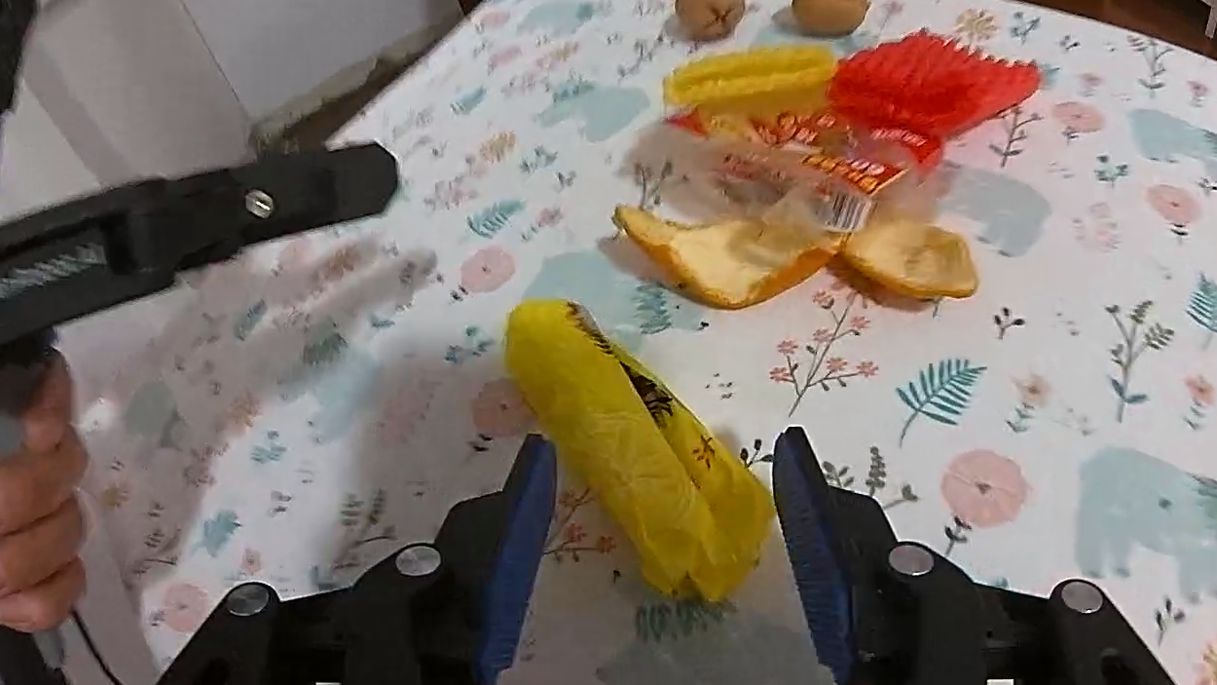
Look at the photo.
> The yellow wrapper at pixel (679, 492) less wide than 0.07 m? Yes or no?
Yes
> How much distance separates the camera from the yellow wrapper at pixel (679, 492)? Tell me briefly.
Estimated at 0.128 m.
